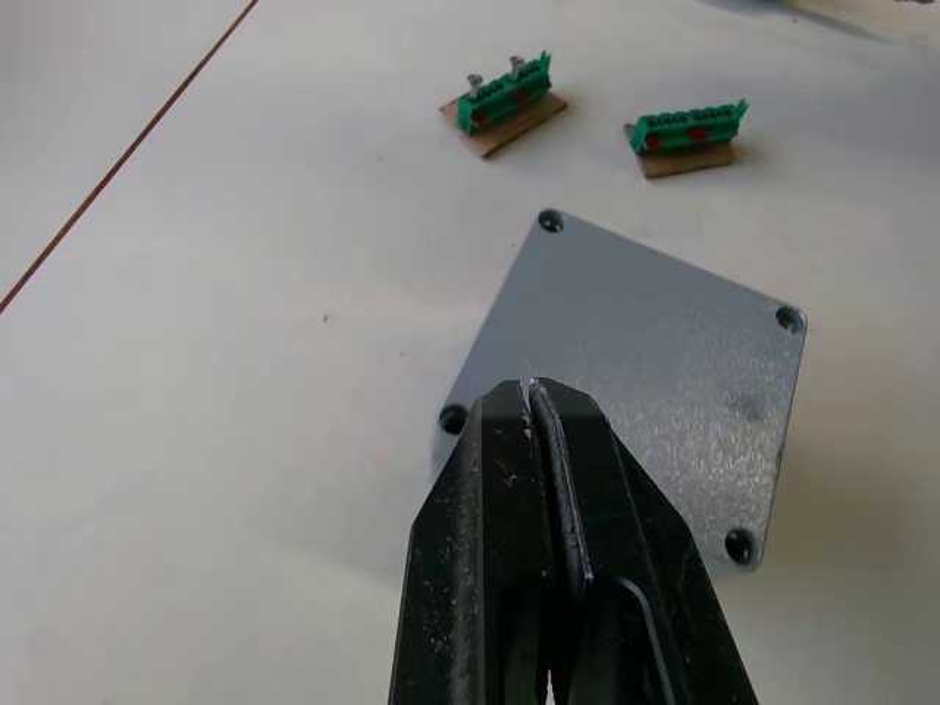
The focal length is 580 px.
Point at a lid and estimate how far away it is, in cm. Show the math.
Pixel: (641, 381)
Endpoints: (476, 335), (784, 447)
Span in pixels = √((784 - 476)² + (447 - 335)²) = 328 px
True span ≈ 7.2 cm
Distance from the camera = focal length · true span / span in pixels = 580 · 7.2 / 328 = 12.7 cm
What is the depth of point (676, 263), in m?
0.145
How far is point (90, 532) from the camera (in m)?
0.161
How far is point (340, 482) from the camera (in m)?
0.173
